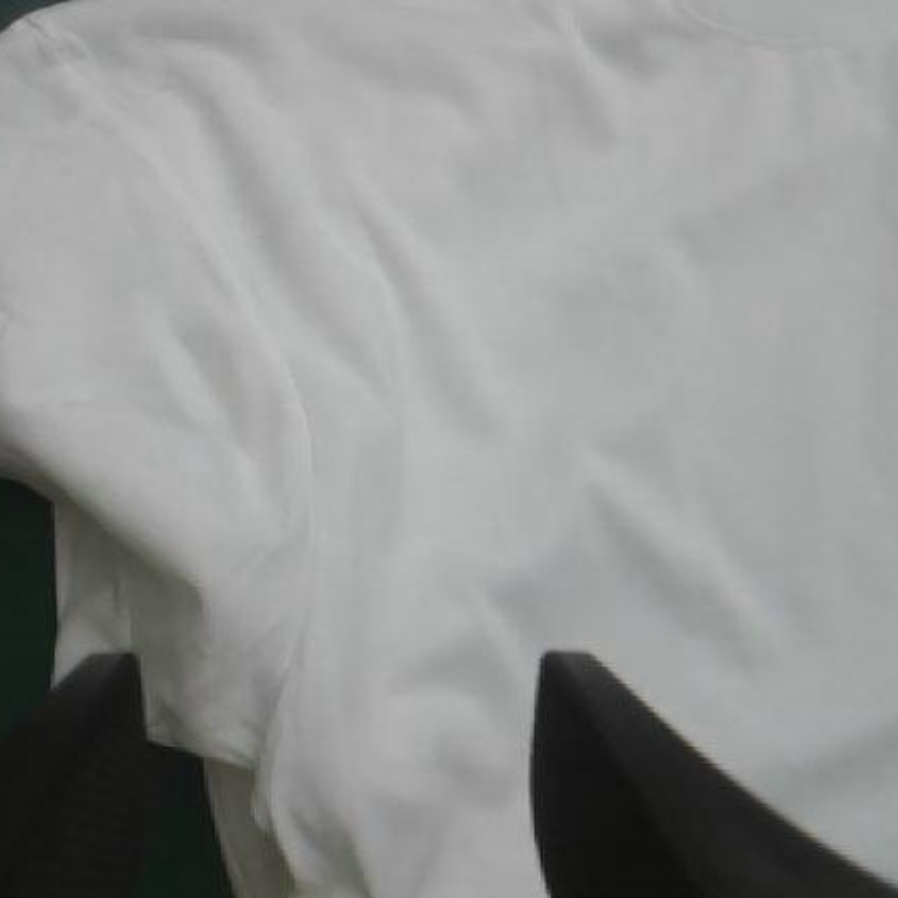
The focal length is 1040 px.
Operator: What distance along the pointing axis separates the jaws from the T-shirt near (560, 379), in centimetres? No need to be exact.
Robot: ~17 cm
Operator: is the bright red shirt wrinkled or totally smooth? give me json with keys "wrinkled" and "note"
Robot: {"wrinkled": true, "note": "the shirt is white, not bright red"}
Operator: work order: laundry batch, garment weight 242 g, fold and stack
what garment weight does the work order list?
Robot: the work order lists a garment weight of 242 g.
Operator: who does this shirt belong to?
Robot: i can't tell who owns the shirt from the photo.
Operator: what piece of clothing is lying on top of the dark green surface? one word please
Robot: shirt
